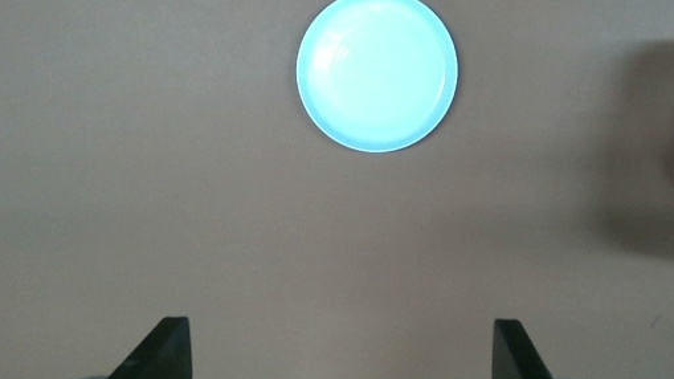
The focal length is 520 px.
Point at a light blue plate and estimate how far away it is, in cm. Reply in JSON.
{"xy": [376, 65], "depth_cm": 60.2}
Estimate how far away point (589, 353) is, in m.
0.641
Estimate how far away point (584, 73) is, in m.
0.599
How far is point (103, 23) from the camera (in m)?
0.617
